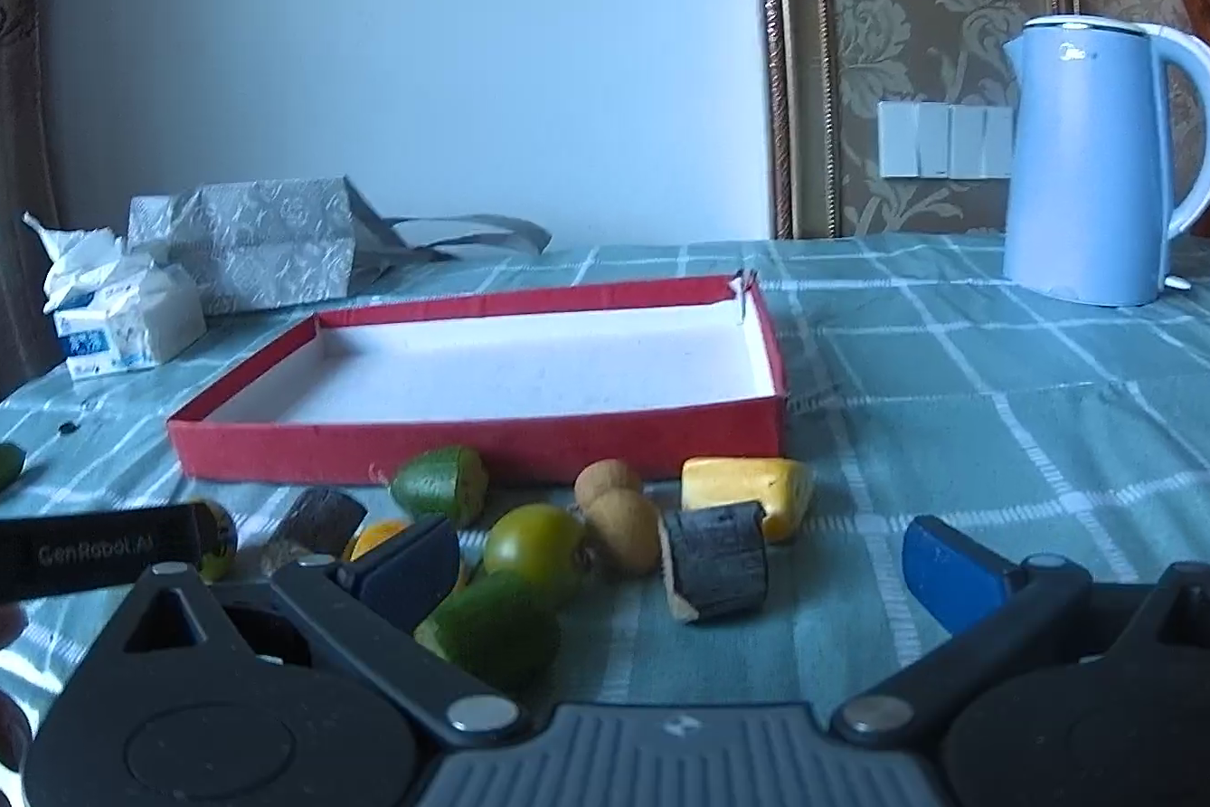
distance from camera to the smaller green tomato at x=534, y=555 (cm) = 20.4
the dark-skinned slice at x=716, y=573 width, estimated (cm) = 3.2
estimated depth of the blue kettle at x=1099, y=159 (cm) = 43.9
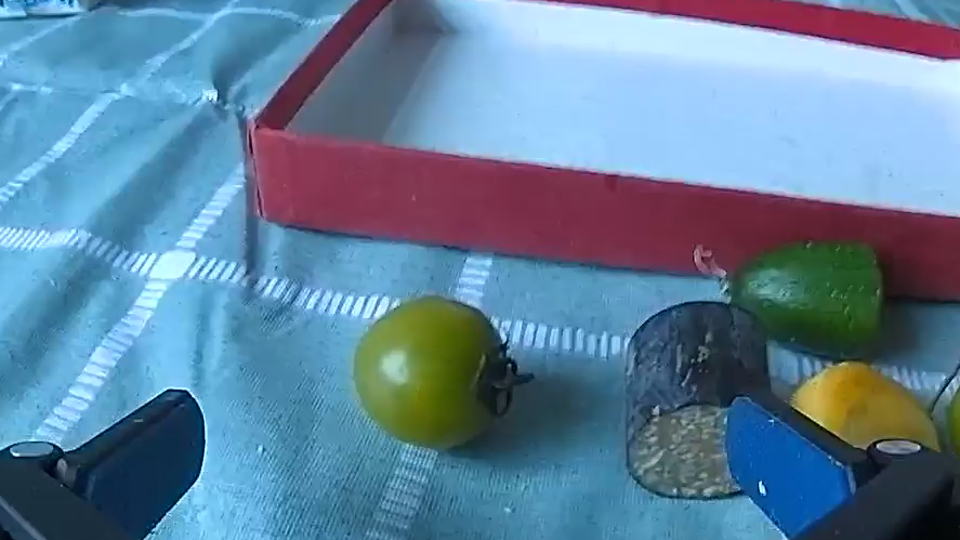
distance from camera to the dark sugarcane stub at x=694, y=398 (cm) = 16.0
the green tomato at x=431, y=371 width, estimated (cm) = 3.5
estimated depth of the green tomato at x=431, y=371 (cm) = 17.1
